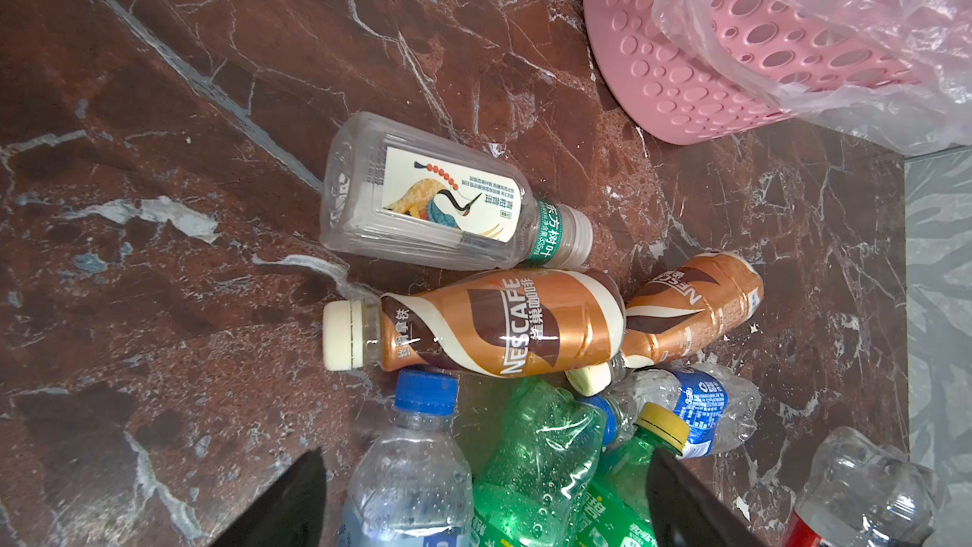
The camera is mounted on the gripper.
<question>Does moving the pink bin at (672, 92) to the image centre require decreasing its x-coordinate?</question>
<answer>Yes.</answer>
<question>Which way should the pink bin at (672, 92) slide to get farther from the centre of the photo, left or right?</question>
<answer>Right.</answer>
